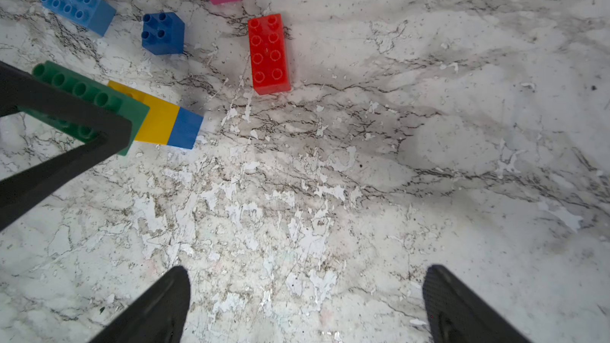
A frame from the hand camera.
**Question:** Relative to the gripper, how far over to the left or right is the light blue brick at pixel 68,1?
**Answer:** For the light blue brick at pixel 68,1: 0.243 metres to the left.

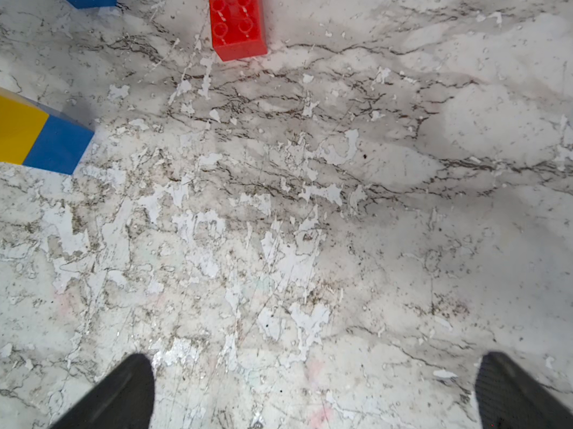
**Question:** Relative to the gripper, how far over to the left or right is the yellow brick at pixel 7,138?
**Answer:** For the yellow brick at pixel 7,138: 0.162 metres to the left.

